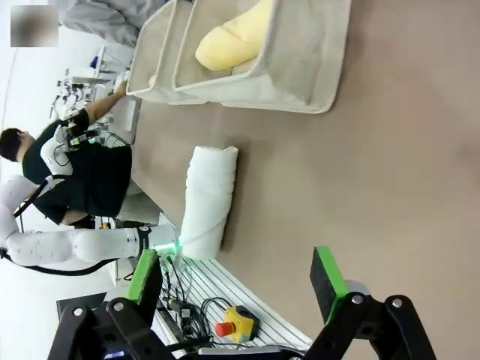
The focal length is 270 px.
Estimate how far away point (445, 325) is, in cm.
20.2
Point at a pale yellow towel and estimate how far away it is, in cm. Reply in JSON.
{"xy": [233, 37], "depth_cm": 40.4}
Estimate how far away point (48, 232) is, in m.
0.76
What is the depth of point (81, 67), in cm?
394.2
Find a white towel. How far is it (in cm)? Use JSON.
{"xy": [209, 199], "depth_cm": 47.0}
